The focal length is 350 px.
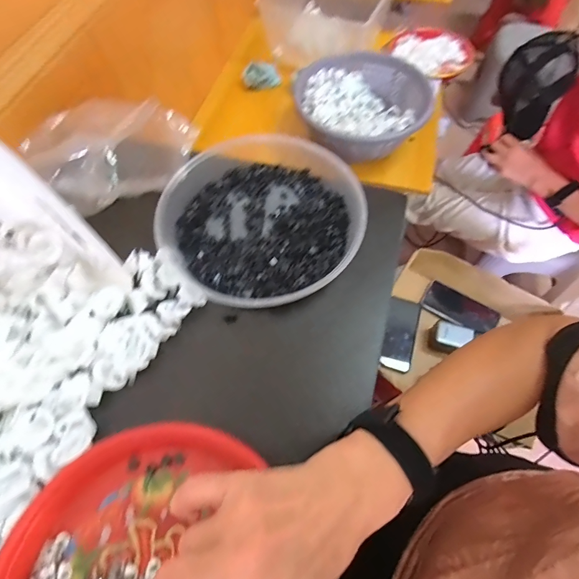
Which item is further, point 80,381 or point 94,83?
point 94,83

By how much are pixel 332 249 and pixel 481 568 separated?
0.305m

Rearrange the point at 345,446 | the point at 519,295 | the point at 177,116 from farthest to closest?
the point at 519,295
the point at 177,116
the point at 345,446

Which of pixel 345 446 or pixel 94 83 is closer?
pixel 345 446

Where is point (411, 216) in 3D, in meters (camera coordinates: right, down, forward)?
(0.369, -0.222, 1.058)

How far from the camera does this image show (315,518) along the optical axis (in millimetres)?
202

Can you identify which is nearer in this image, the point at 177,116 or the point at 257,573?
the point at 257,573

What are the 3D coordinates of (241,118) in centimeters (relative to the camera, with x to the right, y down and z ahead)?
(-12.5, -44.2, 90.2)

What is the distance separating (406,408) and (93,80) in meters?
0.626

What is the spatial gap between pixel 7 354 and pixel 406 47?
1188mm

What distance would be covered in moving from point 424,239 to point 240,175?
100.6 cm

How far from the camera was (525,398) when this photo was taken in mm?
256

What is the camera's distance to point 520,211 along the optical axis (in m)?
0.883

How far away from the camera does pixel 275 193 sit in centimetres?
44.7

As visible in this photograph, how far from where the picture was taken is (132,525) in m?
0.294

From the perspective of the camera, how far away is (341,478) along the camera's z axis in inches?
8.62

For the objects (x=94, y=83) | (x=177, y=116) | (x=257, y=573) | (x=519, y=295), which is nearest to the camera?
(x=257, y=573)

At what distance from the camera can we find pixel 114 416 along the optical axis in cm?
33.5

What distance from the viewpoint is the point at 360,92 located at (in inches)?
33.04

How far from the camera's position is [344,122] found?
0.756 metres

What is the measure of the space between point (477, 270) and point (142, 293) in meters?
0.713

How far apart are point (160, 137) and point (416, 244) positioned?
1095 millimetres

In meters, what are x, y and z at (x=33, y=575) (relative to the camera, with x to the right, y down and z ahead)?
(-0.203, 0.227, 0.277)
